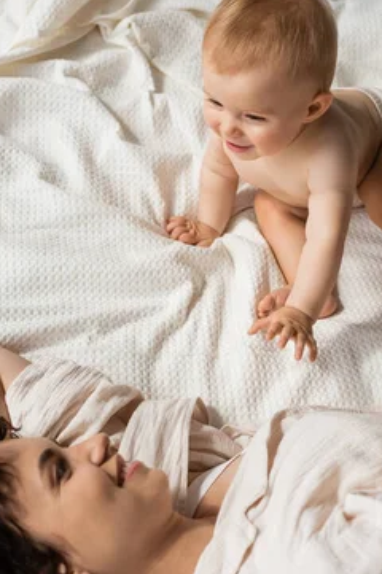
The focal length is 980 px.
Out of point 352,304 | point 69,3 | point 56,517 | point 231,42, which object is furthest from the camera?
point 69,3

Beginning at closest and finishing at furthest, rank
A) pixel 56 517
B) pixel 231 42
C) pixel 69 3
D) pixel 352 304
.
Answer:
pixel 56 517
pixel 231 42
pixel 352 304
pixel 69 3

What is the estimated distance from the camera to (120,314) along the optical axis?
4.56 feet

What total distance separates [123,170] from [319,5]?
45 centimetres

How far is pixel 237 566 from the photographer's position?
3.31 ft

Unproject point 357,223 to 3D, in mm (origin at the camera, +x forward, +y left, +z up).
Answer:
(1548, -263, 100)

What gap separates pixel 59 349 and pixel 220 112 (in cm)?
39

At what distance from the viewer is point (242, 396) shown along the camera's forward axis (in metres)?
1.31

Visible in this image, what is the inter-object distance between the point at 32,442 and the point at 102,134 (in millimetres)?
674

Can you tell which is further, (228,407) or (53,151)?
(53,151)

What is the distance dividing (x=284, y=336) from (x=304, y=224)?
31 centimetres

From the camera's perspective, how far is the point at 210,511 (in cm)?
114

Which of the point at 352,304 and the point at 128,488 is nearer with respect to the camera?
the point at 128,488

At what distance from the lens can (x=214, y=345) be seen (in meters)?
1.37

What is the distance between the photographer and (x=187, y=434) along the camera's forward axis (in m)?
1.17

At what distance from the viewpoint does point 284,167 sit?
4.58 feet

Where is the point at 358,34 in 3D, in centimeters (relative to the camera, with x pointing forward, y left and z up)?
(175, -30, 45)

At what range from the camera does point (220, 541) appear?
1033mm

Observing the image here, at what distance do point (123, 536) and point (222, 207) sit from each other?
2.12 feet

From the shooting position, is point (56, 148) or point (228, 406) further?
point (56, 148)

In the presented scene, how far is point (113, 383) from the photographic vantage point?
4.18 ft

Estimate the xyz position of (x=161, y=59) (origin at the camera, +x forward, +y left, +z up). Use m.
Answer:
(1.71, 0.05, 0.39)

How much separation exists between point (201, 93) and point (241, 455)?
2.38 feet
